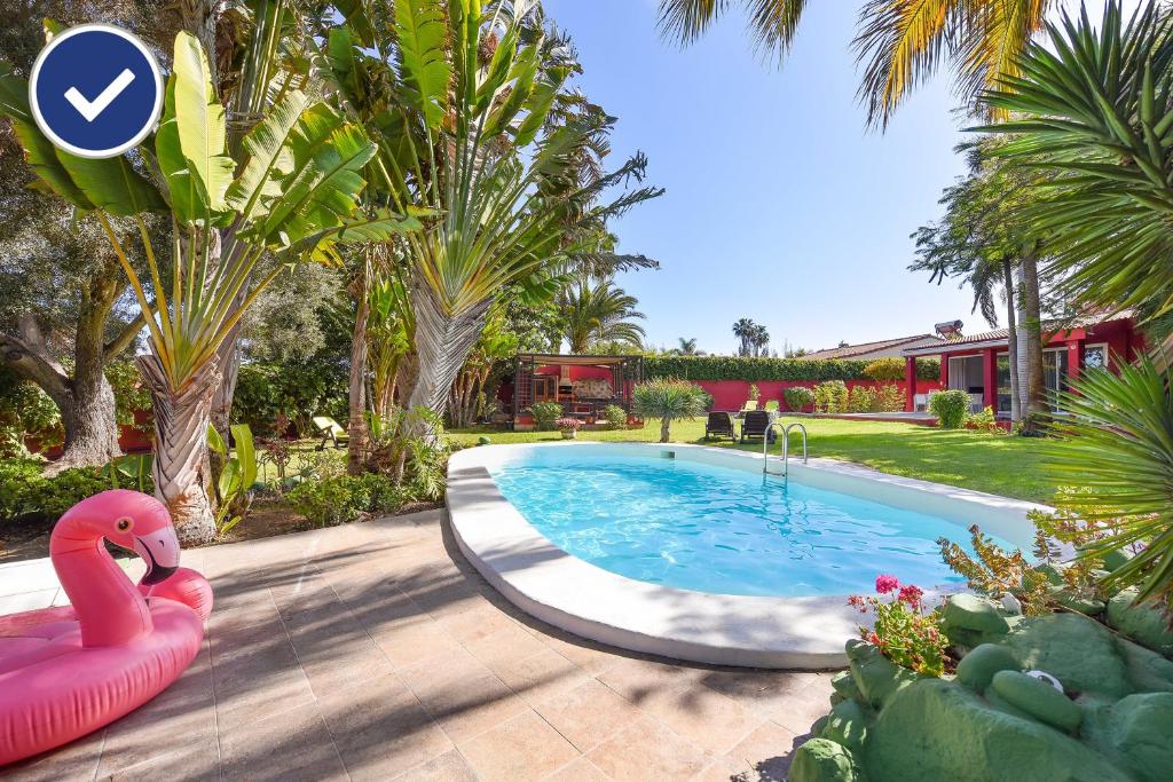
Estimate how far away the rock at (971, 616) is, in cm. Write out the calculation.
Edge pixels: (941, 614), (1009, 625)
True size ~ 33.0 cm
Size in pixels = sqrt((1009 - 941)**2 + (625 - 614)**2) = 69 px
Focal length ~ 490 px
Distance = focal length * true size / size in pixels = 490 * 33.0 / 69 = 234.3 cm
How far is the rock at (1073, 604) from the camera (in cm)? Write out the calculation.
Edge pixels: (1048, 589), (1104, 610)
True size ~ 29.9 cm
Size in pixels = sqrt((1104 - 1048)**2 + (610 - 589)**2) = 60 px
Distance = focal length * true size / size in pixels = 490 * 29.9 / 60 = 244.2 cm
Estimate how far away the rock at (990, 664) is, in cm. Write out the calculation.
Edge pixels: (959, 682), (1010, 651)
True size ~ 23.3 cm
Size in pixels = sqrt((1010 - 959)**2 + (682 - 651)**2) = 60 px
Distance = focal length * true size / size in pixels = 490 * 23.3 / 60 = 190.3 cm
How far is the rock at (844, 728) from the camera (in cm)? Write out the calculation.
Edge pixels: (823, 719), (866, 738)
True size ~ 19.6 cm
Size in pixels = sqrt((866 - 823)**2 + (738 - 719)**2) = 47 px
Distance = focal length * true size / size in pixels = 490 * 19.6 / 47 = 204.3 cm
